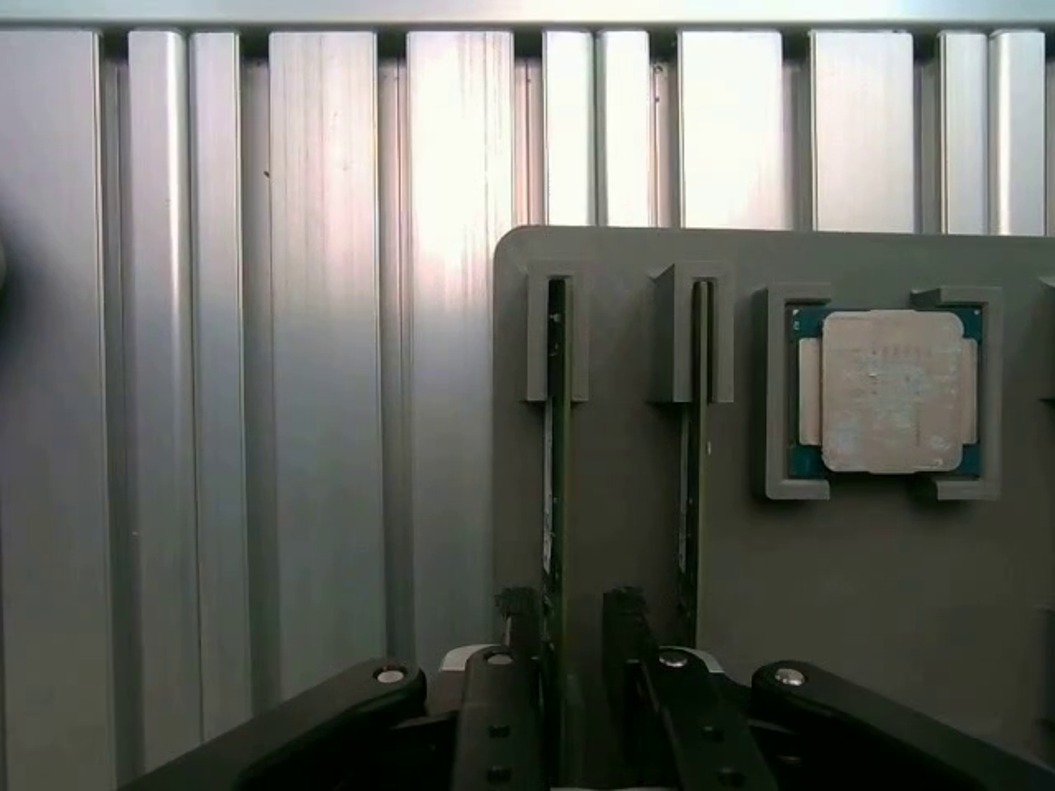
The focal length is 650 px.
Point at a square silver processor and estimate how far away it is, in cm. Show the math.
Position in the image: (899, 369)
Edge pixels: (888, 310), (888, 473)
Apparent size = 473 - 310 = 163 px
True size ≈ 4.3 cm
Distance = focal length · true size / apparent size = 650 · 4.3 / 163 = 17.1 cm
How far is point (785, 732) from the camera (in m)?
0.093
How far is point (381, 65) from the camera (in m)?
0.193
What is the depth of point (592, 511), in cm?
18.1
